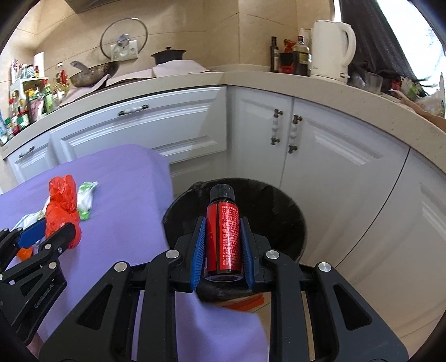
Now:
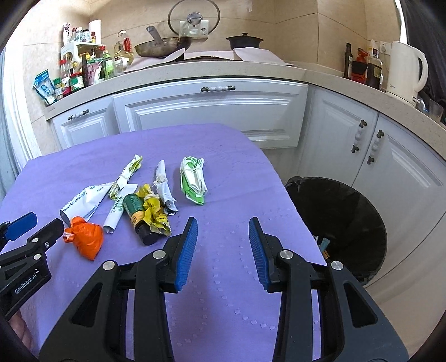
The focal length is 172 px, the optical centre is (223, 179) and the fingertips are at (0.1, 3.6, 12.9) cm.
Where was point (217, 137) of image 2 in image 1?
[121, 158]
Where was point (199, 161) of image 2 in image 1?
[92, 184]
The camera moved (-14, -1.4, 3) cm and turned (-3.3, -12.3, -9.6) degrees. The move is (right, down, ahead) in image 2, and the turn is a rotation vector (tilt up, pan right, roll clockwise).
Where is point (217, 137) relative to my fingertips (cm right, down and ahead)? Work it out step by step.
Same point in image 1: (121, 158)
Lens distortion: too large to triangulate
Estimated depth ≈ 36.0 cm
Right of the camera ≈ -1.3 cm
Down from the camera ≈ -9.0 cm
Offset = (right, down, depth) - fingertips = (-1.3, -9.0, 36.0) - (0.1, 3.6, 12.9) = (-1.4, -12.6, 23.1) cm
Between the fingers? no
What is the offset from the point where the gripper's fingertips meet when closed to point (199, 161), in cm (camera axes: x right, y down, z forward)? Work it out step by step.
Same point in image 1: (92, 184)
Lens distortion: too large to triangulate
Estimated depth ≈ 25.3 cm
Right of the camera ≈ -3.5 cm
Down from the camera ≈ -2.8 cm
Offset = (right, down, depth) - fingertips = (-3.5, -2.8, 25.3) - (0.1, 3.6, 12.9) = (-3.6, -6.4, 12.4) cm
Between the fingers? no
